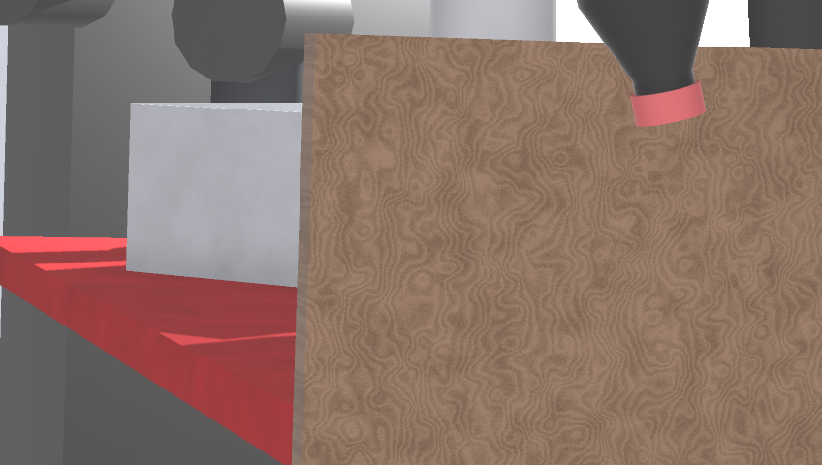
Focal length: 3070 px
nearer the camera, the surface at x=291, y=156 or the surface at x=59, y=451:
The surface at x=291, y=156
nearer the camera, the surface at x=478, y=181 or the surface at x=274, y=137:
The surface at x=478, y=181
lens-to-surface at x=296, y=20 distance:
7.8 ft
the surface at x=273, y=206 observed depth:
7.0 ft
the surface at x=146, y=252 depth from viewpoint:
7.2 ft
